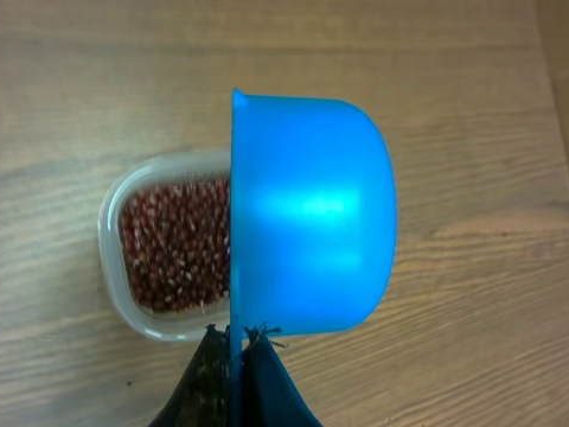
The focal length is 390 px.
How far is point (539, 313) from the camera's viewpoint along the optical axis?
0.492 metres

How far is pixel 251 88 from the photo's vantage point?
34.9 centimetres

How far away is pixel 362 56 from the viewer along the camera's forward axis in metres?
0.407

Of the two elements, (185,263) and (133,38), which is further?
(133,38)

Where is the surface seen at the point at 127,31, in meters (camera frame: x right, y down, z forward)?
(-0.129, -0.150, 0.302)

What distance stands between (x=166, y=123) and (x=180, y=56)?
0.203ft

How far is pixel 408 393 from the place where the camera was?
396 mm

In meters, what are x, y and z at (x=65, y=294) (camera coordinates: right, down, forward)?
(-0.161, 0.060, 0.267)

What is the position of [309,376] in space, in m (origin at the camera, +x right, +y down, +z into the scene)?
(0.022, 0.147, 0.350)

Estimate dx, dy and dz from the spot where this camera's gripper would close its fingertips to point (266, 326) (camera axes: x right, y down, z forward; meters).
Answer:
(0.005, -0.006, 0.003)

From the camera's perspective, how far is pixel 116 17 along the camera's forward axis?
0.982 ft

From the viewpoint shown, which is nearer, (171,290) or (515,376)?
(171,290)

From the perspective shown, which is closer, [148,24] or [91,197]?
[91,197]

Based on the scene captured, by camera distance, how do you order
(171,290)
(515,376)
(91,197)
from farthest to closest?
(515,376)
(91,197)
(171,290)

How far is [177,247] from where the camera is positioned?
0.843 ft

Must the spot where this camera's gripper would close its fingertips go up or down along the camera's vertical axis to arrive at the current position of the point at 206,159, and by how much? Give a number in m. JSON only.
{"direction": "up", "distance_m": 0.070}

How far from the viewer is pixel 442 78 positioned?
456 millimetres

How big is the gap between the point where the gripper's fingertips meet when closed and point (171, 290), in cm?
17.3

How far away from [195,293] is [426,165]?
0.967 feet

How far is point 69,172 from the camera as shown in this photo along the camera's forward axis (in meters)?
0.275

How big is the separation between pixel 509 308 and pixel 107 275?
0.446m

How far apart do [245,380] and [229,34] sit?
0.333 m

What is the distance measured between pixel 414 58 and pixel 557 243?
0.299 meters

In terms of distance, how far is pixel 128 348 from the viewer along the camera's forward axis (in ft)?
0.930

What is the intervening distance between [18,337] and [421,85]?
1.472 feet

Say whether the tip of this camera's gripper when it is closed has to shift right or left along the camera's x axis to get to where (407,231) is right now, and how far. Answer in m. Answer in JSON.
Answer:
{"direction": "right", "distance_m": 0.135}

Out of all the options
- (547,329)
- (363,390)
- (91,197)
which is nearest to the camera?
(91,197)
